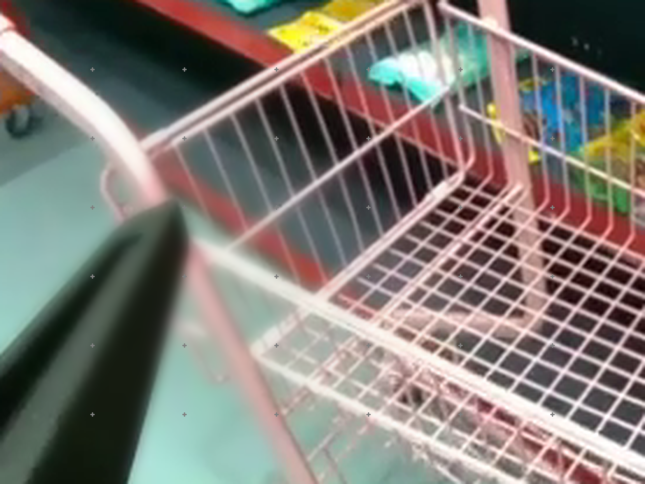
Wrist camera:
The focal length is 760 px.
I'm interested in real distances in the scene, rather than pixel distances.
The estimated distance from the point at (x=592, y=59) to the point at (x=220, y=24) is 60 centimeters.
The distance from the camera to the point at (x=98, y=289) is 11 centimeters.
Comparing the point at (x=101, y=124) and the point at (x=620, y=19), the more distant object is the point at (x=620, y=19).
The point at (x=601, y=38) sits 107 centimeters from the camera.
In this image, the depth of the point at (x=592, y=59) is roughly 108 centimeters.
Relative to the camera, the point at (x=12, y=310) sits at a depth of 168 centimeters.
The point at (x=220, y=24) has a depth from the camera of 129 centimeters.
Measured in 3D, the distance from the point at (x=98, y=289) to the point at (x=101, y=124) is 37 centimeters.
